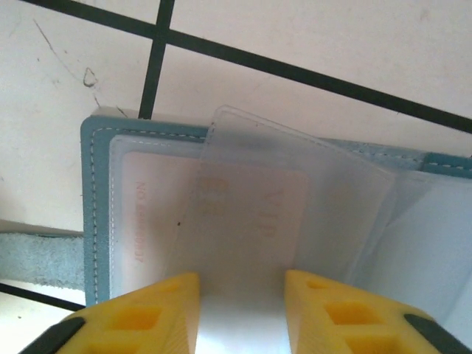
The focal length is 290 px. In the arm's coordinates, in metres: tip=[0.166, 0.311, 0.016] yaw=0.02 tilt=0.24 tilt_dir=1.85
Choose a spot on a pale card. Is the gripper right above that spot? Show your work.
Pale card: at (250, 214)
Where the gripper would land: (242, 284)
Error right in the image ≈ 0.002 m
Error up in the image ≈ 0.024 m
Image right, in the arm's axes = (cos(yaw), sin(yaw)) = (cos(0.02), sin(0.02)) = (1.000, 0.020)
Image up, in the arm's axes = (-sin(yaw), cos(yaw)) = (-0.020, 1.000)
Move = error right × image right + error up × image up = 0.002 × (1.000, 0.020) + 0.024 × (-0.020, 1.000) = (0.002, 0.024) m
New position = tip + move = (0.166, 0.311) + (0.002, 0.024) = (0.168, 0.335) m
Distance to move = √(0.002² + 0.024²) = 0.024 m
Lined up (within 0.02 m)? 0.024 ≥ 0.02, so no
